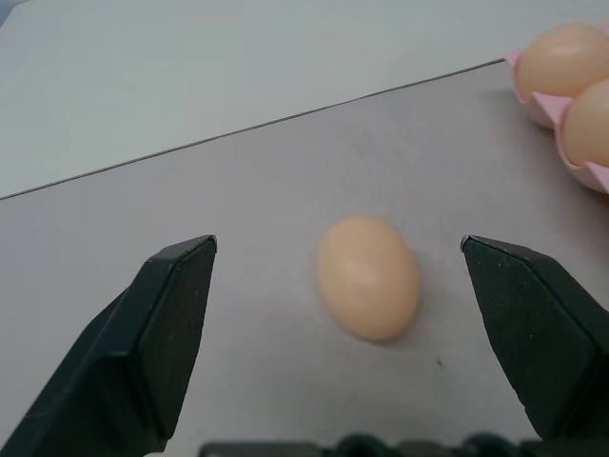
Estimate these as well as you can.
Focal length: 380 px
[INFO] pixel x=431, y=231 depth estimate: 17.0 centimetres
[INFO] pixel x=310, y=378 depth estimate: 13.9 centimetres
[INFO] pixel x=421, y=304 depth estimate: 15.1 centimetres
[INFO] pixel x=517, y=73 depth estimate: 18.3 centimetres
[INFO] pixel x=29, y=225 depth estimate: 22.9 centimetres
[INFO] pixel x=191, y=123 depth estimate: 25.5 centimetres
